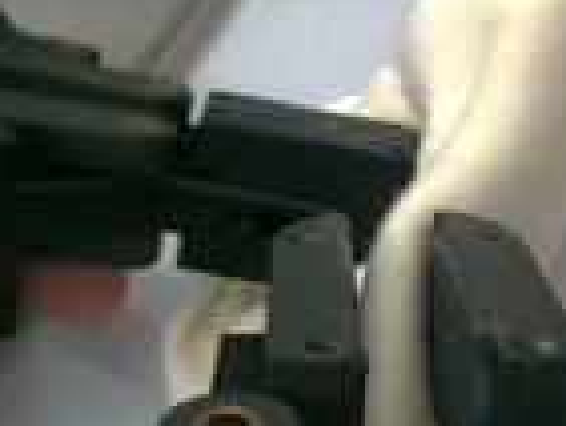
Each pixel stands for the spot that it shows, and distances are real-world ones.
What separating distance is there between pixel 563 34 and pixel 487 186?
0.74 inches

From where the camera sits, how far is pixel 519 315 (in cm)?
7.4

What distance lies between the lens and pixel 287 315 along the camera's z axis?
7.8cm

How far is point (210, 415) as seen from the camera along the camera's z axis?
0.220 ft

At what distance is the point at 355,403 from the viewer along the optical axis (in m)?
0.071

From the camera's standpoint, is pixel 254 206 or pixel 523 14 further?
pixel 254 206

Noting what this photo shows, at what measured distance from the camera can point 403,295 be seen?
0.313 ft

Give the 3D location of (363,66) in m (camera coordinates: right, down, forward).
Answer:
(0.018, -0.032, 0.194)

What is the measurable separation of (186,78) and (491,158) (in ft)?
0.461

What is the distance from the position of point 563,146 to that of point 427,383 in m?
0.031

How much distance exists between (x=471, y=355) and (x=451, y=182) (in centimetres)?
2.8

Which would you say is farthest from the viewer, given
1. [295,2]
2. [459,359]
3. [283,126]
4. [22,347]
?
[295,2]

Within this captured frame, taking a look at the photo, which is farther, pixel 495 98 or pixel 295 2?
pixel 295 2

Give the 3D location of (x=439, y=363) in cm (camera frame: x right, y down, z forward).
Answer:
(1.6, 1.5, 8.8)

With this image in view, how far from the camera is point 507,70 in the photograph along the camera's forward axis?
0.097m

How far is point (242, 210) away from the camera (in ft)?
0.425

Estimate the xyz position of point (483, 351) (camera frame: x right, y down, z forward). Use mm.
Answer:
(17, 11, 71)

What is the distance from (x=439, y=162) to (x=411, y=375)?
2.5 centimetres

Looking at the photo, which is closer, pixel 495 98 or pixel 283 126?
pixel 495 98

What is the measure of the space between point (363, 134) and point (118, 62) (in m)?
0.133

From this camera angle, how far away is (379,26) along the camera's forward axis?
20.0 cm

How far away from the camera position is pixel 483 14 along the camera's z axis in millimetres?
99

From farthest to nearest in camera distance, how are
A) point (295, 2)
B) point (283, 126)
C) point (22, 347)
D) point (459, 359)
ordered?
point (295, 2)
point (22, 347)
point (283, 126)
point (459, 359)
